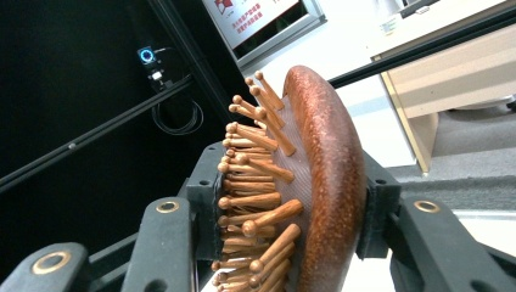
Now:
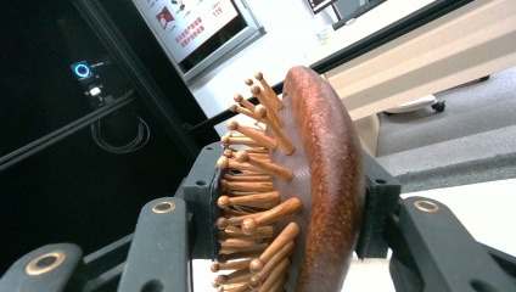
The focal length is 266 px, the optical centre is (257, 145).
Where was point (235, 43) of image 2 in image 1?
[293, 30]
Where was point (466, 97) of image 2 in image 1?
out of view
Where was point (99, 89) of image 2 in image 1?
[160, 73]
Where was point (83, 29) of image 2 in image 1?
[148, 16]
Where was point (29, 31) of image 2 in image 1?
[104, 18]
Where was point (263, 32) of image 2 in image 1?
[324, 20]
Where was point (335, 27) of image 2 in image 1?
[403, 15]
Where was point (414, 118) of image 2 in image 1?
[482, 117]
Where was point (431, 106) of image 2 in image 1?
[506, 105]
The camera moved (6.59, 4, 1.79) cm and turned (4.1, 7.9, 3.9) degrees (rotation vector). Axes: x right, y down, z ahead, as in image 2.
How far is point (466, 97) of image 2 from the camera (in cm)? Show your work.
Match in image 1: out of view, so can't triangulate
Depth by eye: about 149.5 cm
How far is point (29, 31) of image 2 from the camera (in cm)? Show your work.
Match in image 1: (104, 18)
Lens distortion: small
With the camera's turn undone = (104, 18) rotated by (-4.1, -7.9, -3.9) degrees = (48, 42)
Parallax in x = 48 - 29 = 19 px
Pixels from centre = 48 - 257 = -209 px
Depth = (focal length * move right - pixels from centre * move ahead) / parallax = (266 * 6.59 - (-209) * 1.79) / 19 = (1752.94 - (-374.11)) / 19 = 2127.05 / 19 = 112.0 cm
